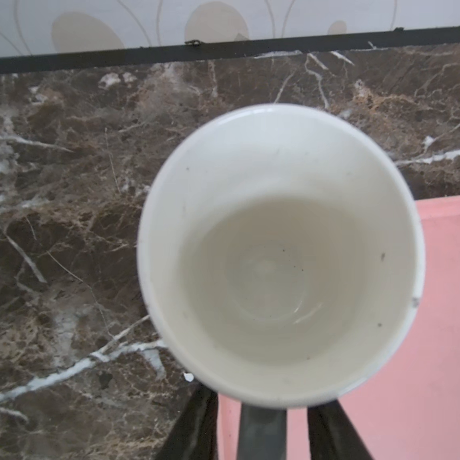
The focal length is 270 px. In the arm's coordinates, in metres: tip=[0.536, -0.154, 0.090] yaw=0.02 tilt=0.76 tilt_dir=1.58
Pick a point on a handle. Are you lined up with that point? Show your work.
Handle: at (262, 441)
Spot straight below the gripper: (259, 395)
Error right in the image ≈ 0.001 m
Error up in the image ≈ -0.007 m
Image right, in the arm's axes = (cos(yaw), sin(yaw)) = (cos(0.02), sin(0.02)) = (1.000, 0.020)
Image up, in the arm's axes = (-sin(yaw), cos(yaw)) = (-0.020, 1.000)
Move = error right × image right + error up × image up = 0.001 × (1.000, 0.020) + (-0.007) × (-0.020, 1.000) = (0.001, -0.007) m
Goal = tip + move = (0.536, -0.154) + (0.001, -0.007) = (0.537, -0.161) m
Distance to move = √(0.001² + (-0.007)²) = 0.007 m
Lined up (within 0.02 m)? 0.007 < 0.02, so yes
